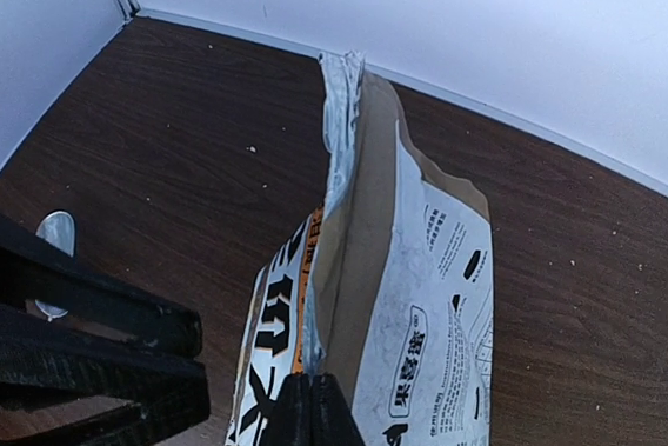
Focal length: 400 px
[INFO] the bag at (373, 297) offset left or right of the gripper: Right 2 centimetres.
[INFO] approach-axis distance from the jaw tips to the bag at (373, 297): 4 centimetres.
